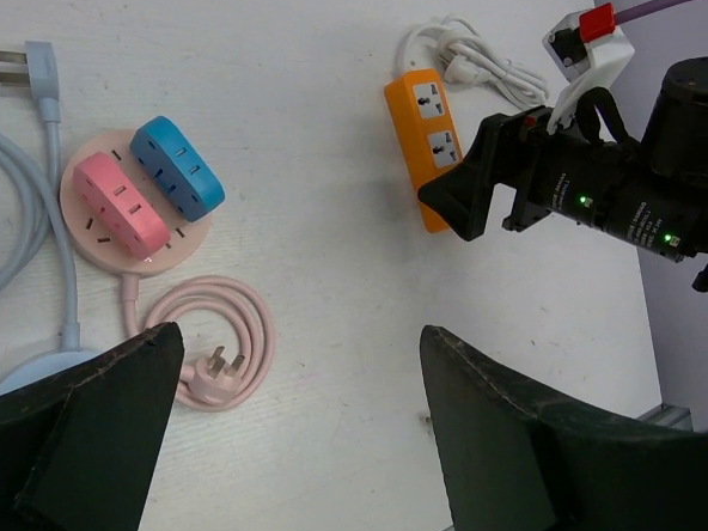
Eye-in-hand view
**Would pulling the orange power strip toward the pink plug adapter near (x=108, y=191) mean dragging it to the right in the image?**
no

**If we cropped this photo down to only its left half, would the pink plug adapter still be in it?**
yes

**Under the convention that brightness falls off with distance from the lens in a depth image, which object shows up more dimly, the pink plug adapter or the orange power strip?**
the orange power strip

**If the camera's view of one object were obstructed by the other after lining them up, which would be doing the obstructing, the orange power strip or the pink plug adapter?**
the pink plug adapter

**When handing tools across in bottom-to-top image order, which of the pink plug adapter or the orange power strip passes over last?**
the orange power strip

